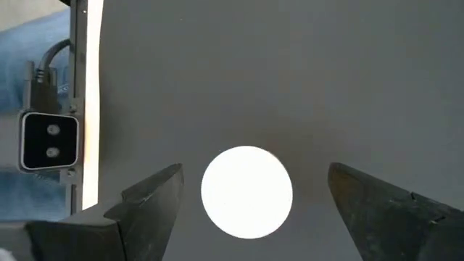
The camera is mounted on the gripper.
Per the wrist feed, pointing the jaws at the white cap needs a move down.
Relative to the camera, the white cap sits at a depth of 0.118 metres.
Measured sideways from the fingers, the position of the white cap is 0.004 metres to the left.
